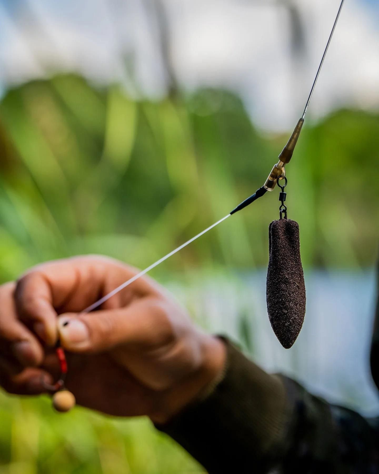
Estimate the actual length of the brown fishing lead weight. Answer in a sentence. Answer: The span of the brown fishing lead weight along its longest direction is 6.3 cm.
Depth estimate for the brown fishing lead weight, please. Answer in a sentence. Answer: The depth of the brown fishing lead weight is 32.2 cm.
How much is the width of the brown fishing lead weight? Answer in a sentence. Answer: A grasp on the brown fishing lead weight requires a jaw opening of about 1.7 cm.
